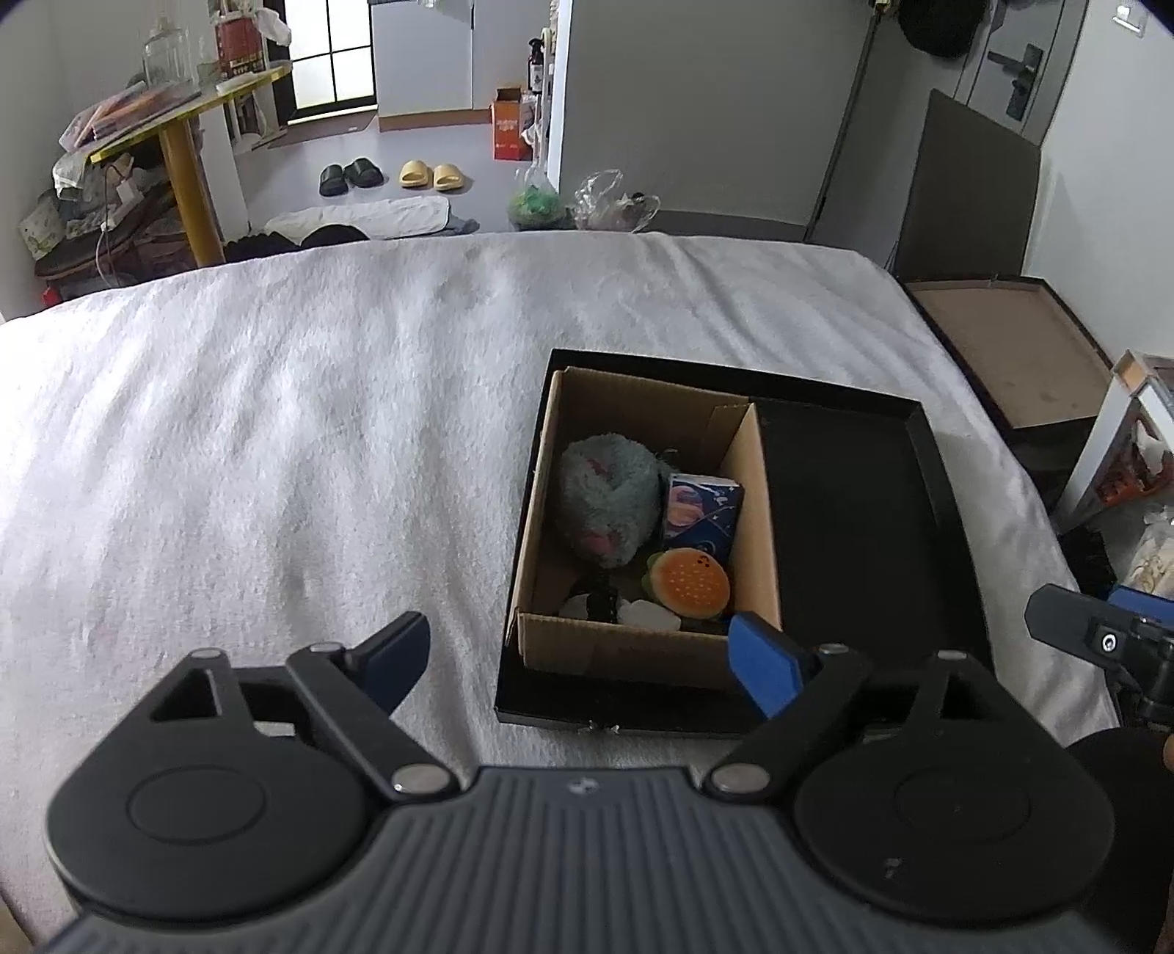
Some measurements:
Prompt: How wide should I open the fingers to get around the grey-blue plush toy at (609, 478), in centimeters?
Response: 7.1 cm

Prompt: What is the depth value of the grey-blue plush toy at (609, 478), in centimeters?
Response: 36.0 cm

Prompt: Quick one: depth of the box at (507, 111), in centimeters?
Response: 168.2 cm

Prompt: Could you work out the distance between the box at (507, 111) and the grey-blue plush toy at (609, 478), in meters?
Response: 1.953 m

